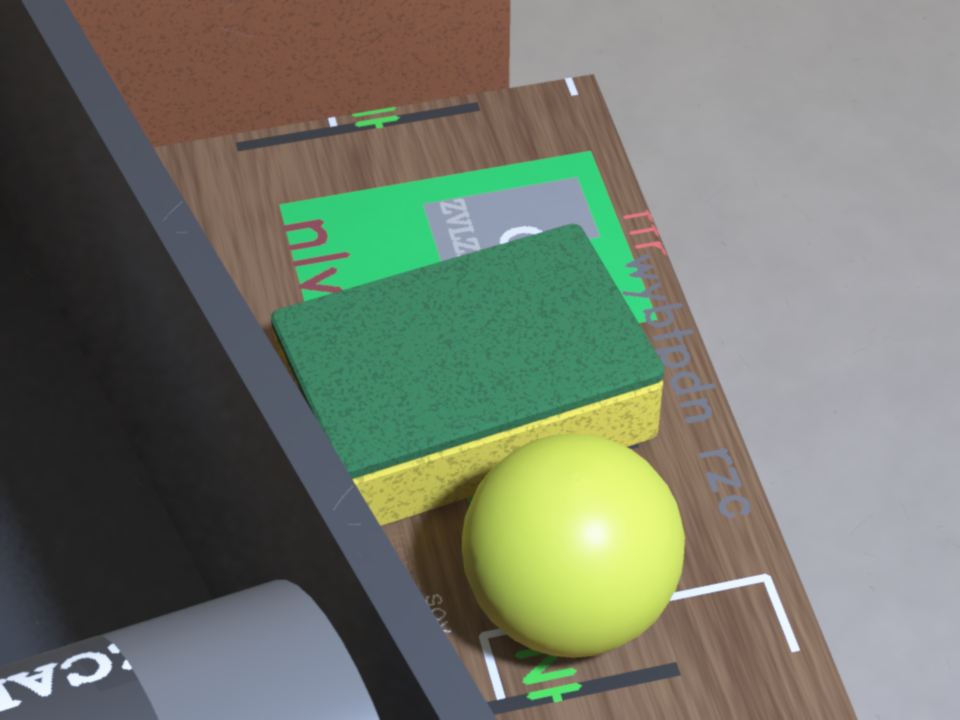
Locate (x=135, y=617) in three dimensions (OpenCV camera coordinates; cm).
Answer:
(-10.6, 7.9, 69.1)

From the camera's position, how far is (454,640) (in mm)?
689

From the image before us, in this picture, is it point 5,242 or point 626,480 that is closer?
point 626,480

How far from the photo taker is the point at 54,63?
613 millimetres

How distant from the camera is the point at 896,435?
180.2cm

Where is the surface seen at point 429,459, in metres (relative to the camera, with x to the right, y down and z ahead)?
(-0.016, 0.031, 0.699)

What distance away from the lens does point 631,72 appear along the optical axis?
207.9 centimetres

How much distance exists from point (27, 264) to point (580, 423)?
21.1cm

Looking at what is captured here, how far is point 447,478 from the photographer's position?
710mm

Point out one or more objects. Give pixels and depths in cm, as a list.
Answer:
- sponge (470, 366): 71.4 cm

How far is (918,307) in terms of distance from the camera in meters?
1.891

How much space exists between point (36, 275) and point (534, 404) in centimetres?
19.5

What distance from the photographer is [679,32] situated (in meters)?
2.115

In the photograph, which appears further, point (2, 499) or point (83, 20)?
point (83, 20)

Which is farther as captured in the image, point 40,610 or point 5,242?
point 5,242

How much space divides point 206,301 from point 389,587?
0.097 metres

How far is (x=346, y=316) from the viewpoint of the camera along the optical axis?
728mm

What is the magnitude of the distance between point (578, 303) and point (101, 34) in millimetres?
355
